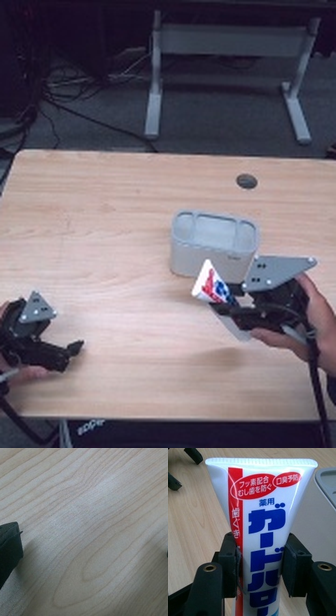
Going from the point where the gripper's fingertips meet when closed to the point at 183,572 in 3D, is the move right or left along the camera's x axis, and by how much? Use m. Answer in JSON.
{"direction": "left", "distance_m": 0.102}

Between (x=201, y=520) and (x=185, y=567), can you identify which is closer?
(x=185, y=567)

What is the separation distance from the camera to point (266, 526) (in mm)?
78

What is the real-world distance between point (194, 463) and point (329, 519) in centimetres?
31.6

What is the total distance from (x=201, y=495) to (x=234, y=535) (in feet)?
0.796

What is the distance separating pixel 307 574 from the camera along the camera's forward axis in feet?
0.248

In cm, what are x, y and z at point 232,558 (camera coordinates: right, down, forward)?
(-1.0, 1.2, 7.2)

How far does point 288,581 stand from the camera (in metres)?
0.082

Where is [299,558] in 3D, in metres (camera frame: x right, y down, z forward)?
(0.022, 0.013, 0.073)

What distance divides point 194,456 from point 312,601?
14.02 inches

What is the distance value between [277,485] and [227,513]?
0.092 feet

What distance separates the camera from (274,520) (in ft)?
0.255

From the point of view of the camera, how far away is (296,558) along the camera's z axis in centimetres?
7.3

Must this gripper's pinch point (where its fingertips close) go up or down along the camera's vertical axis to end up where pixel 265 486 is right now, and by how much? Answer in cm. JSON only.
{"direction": "up", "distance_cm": 2.8}

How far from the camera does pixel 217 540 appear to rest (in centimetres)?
24.5

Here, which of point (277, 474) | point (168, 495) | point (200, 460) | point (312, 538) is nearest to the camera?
point (277, 474)

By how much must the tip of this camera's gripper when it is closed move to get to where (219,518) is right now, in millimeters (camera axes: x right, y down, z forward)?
(-63, -31, 157)

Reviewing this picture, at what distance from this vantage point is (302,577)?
7.6cm

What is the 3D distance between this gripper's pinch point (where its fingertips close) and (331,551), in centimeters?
10.5

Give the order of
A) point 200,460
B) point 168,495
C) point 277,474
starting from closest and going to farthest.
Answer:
point 277,474 < point 168,495 < point 200,460

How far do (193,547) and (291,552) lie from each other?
19.1cm

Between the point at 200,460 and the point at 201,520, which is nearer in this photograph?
the point at 201,520

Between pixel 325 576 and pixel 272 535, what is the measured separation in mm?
31

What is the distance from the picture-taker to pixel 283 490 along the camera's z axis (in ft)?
0.238

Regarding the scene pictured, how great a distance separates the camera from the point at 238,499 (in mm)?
72

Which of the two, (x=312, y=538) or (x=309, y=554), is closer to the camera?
(x=309, y=554)

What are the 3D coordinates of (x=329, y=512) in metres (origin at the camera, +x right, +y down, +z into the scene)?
(0.082, -0.021, 0.164)
